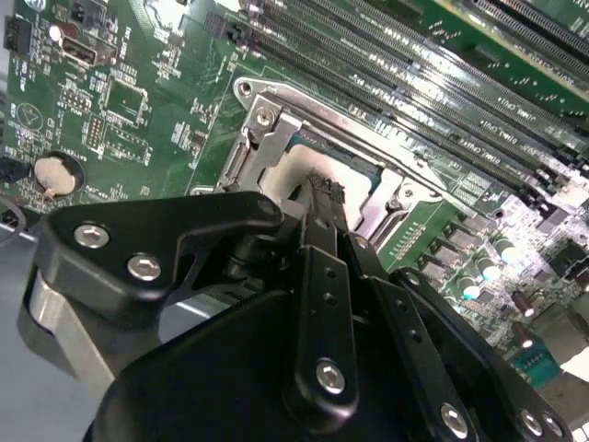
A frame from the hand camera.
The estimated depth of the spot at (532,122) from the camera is 14.4 cm.
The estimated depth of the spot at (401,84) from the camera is 14.2 cm.
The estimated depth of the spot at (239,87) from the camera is 15.1 cm.
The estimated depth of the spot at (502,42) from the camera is 10.5 cm.
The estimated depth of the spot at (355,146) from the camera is 15.4 cm.
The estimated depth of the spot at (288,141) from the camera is 15.3 cm.
